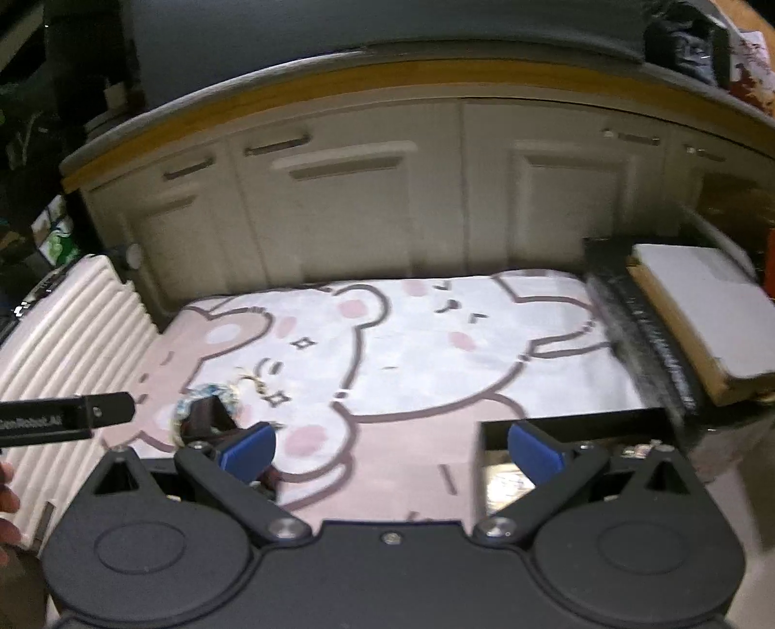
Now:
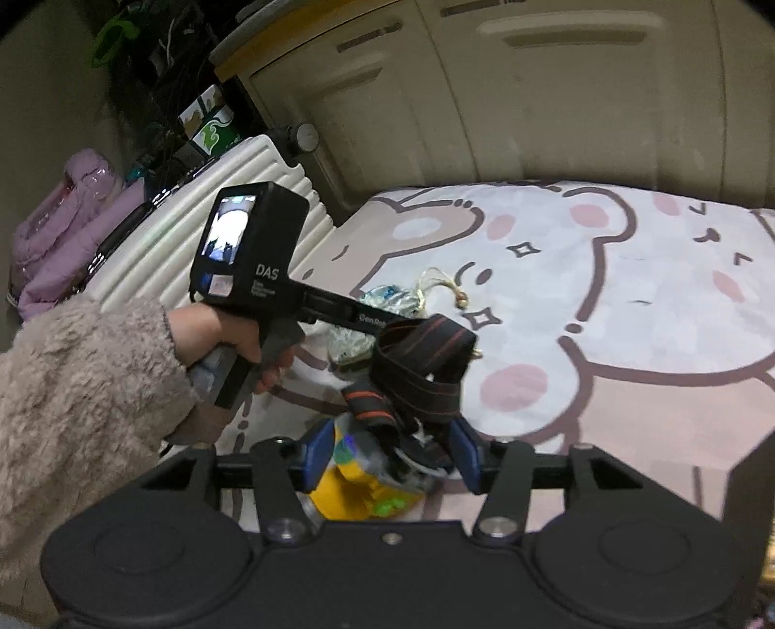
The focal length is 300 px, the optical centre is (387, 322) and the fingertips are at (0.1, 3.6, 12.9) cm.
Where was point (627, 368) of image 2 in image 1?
[382, 414]
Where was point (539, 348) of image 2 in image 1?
[318, 412]
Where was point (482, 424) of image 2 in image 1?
[288, 467]
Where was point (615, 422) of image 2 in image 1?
[377, 449]
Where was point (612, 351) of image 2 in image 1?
[369, 405]
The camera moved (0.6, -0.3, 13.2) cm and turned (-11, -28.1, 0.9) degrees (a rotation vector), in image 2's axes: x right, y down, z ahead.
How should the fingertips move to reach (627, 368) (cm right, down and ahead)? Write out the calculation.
In image 1: (382, 414)
Lens distortion: too large to triangulate
Depth ≈ 17.5 cm
Right of the camera ≈ 18.6 cm
Down from the camera ≈ 3.6 cm
From the fingertips = (right, down, depth) − fingertips = (18.6, 3.6, 17.5) − (0.1, 3.6, 12.9) = (18.5, 0.0, 4.6) cm
Between the fingers? no
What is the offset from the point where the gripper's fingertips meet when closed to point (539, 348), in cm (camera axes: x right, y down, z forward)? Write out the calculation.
In image 1: (318, 412)
Lens distortion: too large to triangulate
Depth ≈ 22.7 cm
Right of the camera ≈ 12.7 cm
Down from the camera ≈ 2.2 cm
From the fingertips = (right, down, depth) − fingertips = (12.7, 2.2, 22.7) − (0.1, 3.6, 12.9) = (12.6, -1.4, 9.8) cm
Between the fingers? no
